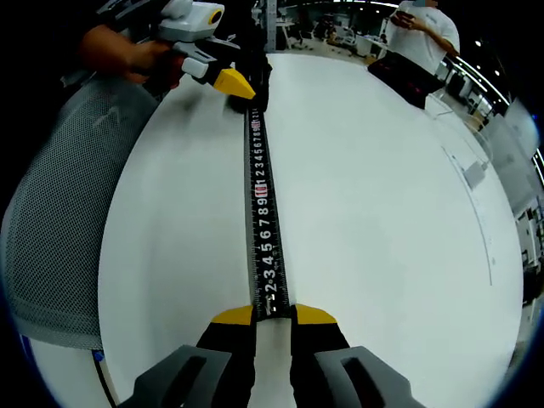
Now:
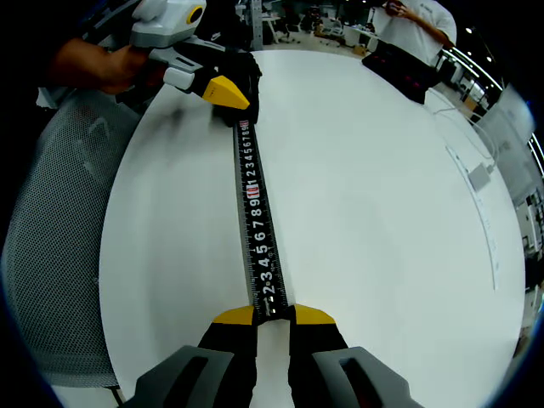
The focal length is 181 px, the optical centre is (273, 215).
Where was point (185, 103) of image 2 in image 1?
[199, 98]
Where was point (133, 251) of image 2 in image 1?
[139, 224]
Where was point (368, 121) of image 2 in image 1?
[370, 123]
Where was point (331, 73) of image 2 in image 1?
[338, 79]
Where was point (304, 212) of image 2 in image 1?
[305, 195]
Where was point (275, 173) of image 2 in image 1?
[280, 161]
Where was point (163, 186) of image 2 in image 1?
[174, 167]
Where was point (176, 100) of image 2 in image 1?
[191, 95]
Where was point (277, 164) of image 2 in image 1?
[282, 153]
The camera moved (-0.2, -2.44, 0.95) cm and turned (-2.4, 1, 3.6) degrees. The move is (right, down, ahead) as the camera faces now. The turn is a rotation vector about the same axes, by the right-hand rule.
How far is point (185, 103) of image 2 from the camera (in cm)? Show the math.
Same point in image 1: (199, 98)
Lens distortion: too large to triangulate
Depth ≈ 24.3 cm
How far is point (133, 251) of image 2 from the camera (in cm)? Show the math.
Same point in image 1: (139, 224)
Lens distortion: too large to triangulate
Depth ≈ 14.1 cm
